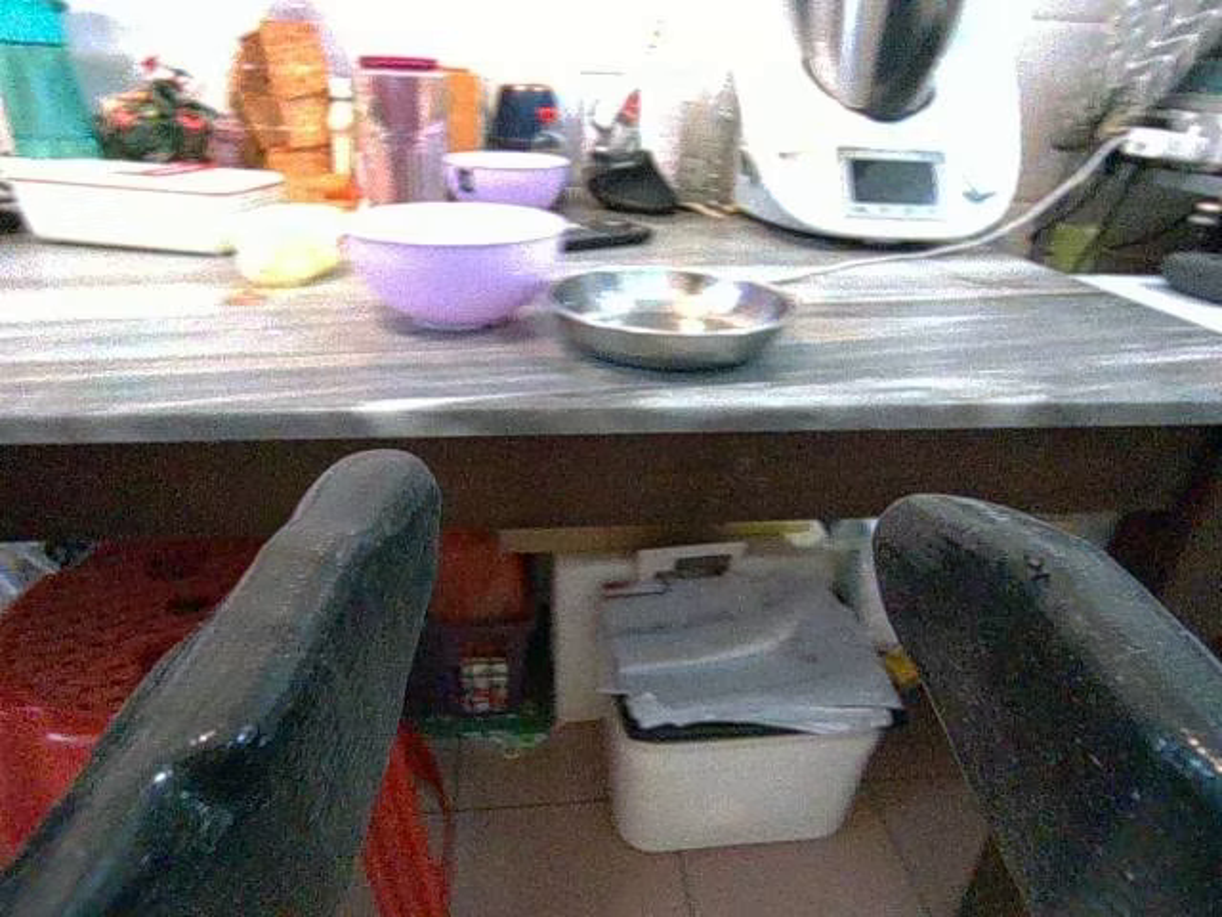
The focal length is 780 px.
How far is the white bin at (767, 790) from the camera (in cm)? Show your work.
Actual span ≈ 30.2 cm
Endpoints: (611, 778), (852, 797)
Apparent span = √((852 - 611)² + (797 - 778)²) = 242 px
Distance = focal length × actual span / apparent span = 780 × 30.2 / 242 = 97.3 cm
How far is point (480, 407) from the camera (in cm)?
40.0
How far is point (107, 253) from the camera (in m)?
0.659
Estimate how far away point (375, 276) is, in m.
0.474
